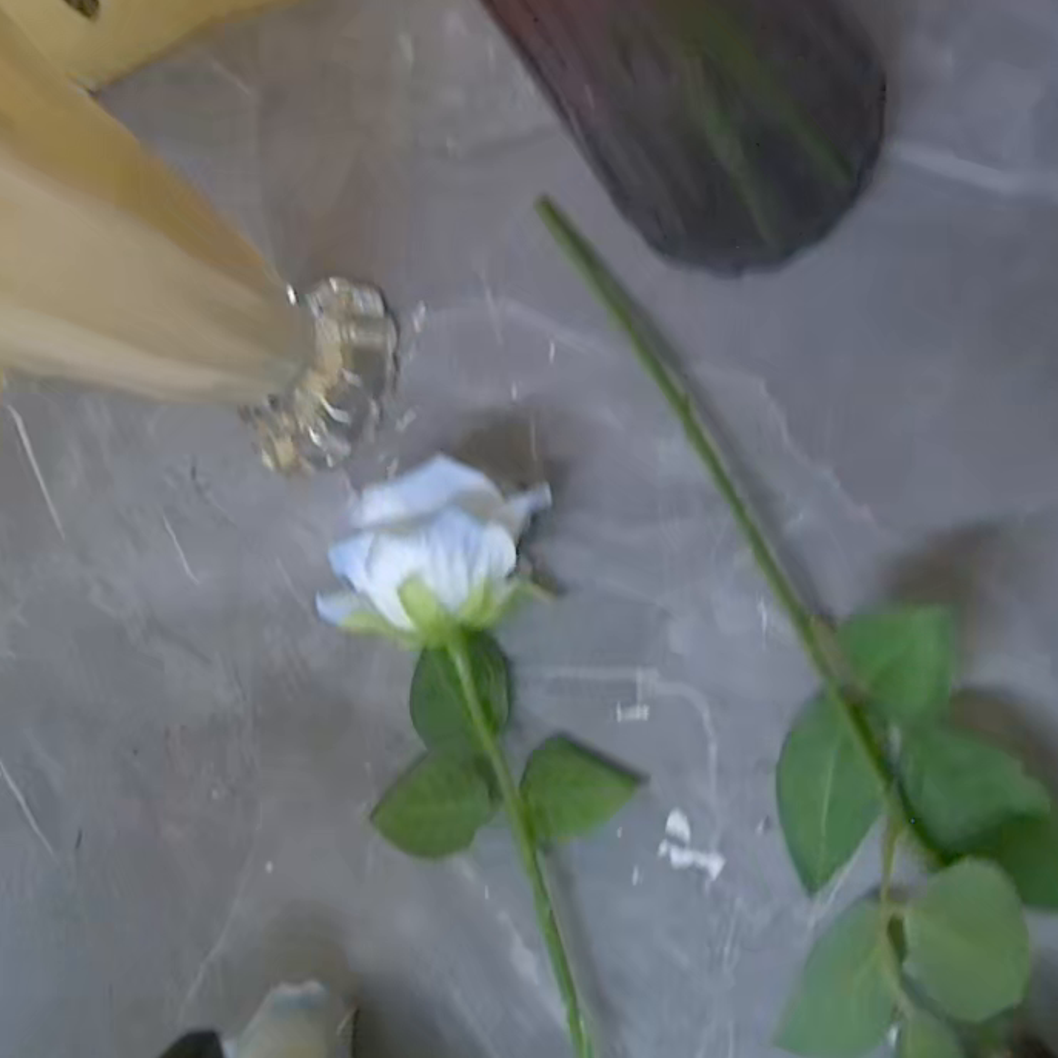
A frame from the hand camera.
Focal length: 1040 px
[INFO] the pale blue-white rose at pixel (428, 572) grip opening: 2.5 in.
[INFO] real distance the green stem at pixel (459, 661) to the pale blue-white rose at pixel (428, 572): 1.6 in.
